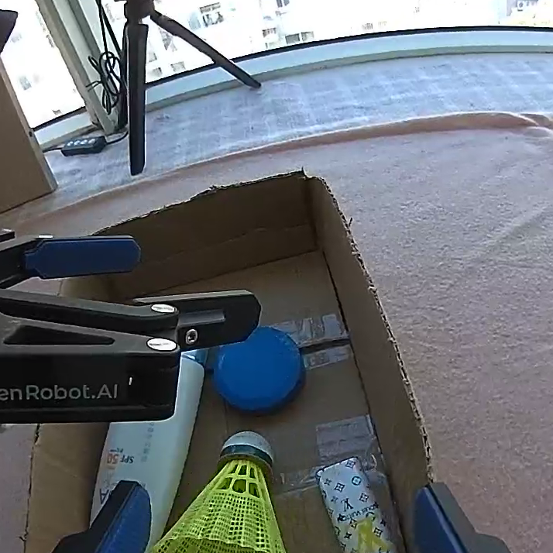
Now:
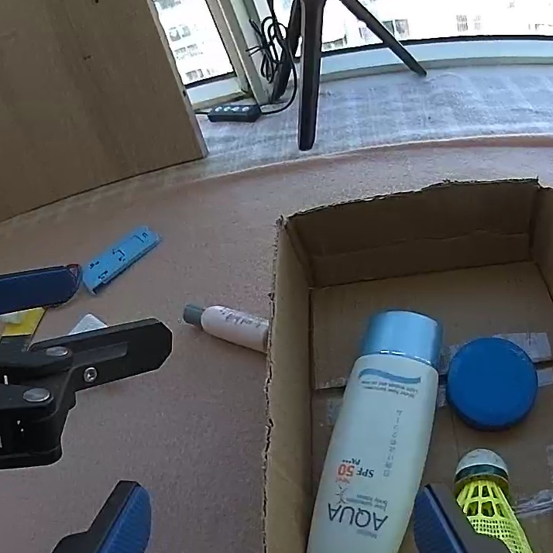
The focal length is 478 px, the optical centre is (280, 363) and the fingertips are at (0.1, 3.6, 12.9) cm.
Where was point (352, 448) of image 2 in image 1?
[118, 439]
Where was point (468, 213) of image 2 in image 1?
[243, 214]
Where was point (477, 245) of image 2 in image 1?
[258, 243]
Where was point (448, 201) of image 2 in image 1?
[221, 206]
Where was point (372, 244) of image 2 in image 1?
[159, 255]
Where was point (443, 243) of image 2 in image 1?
[224, 246]
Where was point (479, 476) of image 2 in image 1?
[237, 456]
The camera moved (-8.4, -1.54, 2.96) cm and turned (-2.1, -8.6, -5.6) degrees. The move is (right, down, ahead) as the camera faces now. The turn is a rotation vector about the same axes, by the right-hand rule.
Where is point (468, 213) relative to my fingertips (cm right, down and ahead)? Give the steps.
Same point in image 1: (243, 214)
Lens distortion: too large to triangulate
Depth by eye: about 26.2 cm
Right of the camera: about 11.3 cm
Down from the camera: about -9.1 cm
Offset = (right, down, depth) - fingertips = (11.3, -9.1, 26.2) - (0.1, 3.6, 12.9) = (11.2, -12.7, 13.3) cm
Between the fingers? no
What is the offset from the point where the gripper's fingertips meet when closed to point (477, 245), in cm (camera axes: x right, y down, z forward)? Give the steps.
Same point in image 1: (258, 243)
Lens distortion: too large to triangulate
Depth by eye: about 27.8 cm
Right of the camera: about 12.5 cm
Down from the camera: about -7.5 cm
Offset = (right, down, depth) - fingertips = (12.5, -7.5, 27.8) - (0.1, 3.6, 12.9) = (12.4, -11.1, 14.9) cm
Between the fingers? no
